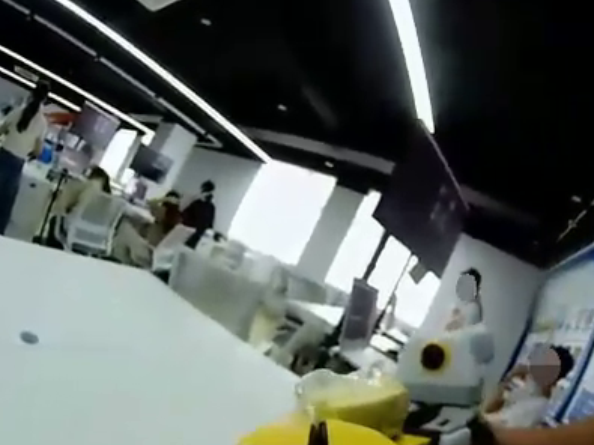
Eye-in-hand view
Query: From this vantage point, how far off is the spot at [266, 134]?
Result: Roughly 5.09 metres.
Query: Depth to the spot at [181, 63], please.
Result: 3.72 metres, roughly.
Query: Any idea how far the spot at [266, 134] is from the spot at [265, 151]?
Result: Around 0.76 metres.
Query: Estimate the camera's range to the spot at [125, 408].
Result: 0.38 metres or so.
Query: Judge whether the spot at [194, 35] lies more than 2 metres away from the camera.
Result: yep
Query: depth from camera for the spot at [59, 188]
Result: 2.65 metres, roughly.
